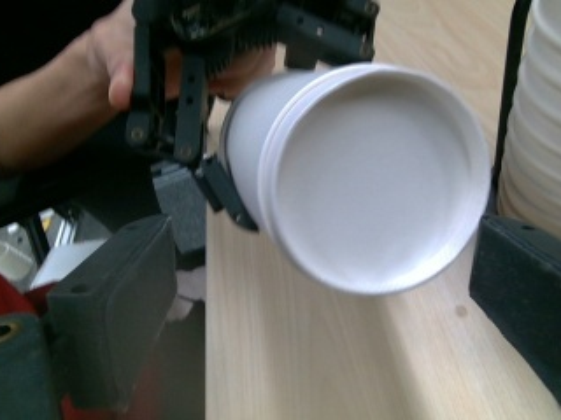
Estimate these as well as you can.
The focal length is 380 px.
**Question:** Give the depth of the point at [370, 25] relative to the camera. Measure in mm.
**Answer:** Approximately 181 millimeters.

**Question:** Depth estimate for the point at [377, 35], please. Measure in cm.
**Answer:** Roughly 39.9 centimeters.

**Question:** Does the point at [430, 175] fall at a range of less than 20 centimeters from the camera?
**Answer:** Yes

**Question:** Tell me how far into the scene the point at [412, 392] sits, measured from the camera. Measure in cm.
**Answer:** Roughly 18.6 centimeters from the viewpoint.

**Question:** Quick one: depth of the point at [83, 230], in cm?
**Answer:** Estimated at 143.5 centimeters.

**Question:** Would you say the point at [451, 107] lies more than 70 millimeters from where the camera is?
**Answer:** Yes

